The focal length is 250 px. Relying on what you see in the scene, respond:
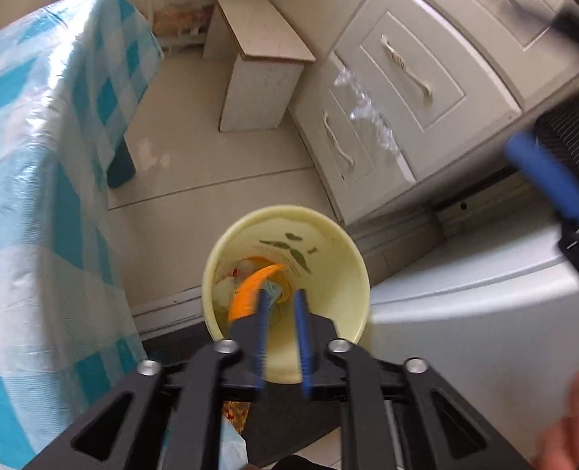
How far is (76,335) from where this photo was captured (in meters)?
0.091

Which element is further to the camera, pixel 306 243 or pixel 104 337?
pixel 306 243

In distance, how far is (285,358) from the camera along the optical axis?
1.090ft

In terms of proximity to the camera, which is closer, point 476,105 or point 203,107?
point 476,105

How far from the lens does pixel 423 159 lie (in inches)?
13.65

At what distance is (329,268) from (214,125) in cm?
48.8

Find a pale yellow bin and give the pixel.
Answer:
(214, 262)

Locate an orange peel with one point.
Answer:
(253,289)

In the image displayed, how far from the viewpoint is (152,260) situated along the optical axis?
46.5cm

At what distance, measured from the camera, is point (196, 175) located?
55.6cm

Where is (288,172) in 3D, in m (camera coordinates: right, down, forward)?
(-0.003, -0.165, 0.654)

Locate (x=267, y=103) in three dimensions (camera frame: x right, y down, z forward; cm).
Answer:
(-5.1, -33.0, 57.1)

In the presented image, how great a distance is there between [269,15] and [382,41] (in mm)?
368

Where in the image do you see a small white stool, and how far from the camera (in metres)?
[259, 69], 0.454 metres

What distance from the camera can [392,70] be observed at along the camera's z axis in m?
0.330

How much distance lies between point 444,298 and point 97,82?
505 mm

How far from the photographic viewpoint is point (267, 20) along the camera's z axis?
0.461 metres

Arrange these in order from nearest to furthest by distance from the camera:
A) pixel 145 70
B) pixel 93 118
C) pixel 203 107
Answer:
pixel 93 118 < pixel 145 70 < pixel 203 107

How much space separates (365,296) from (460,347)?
14.6 cm

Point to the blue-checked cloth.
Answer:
[33,172]

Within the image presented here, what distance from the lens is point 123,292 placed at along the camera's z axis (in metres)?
0.262
